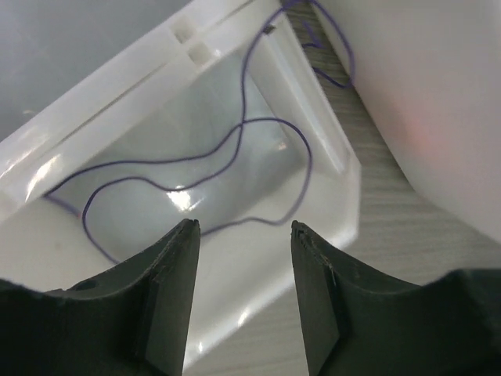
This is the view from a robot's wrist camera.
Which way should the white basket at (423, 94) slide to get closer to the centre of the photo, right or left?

Left

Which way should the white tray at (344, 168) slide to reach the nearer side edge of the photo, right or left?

Right

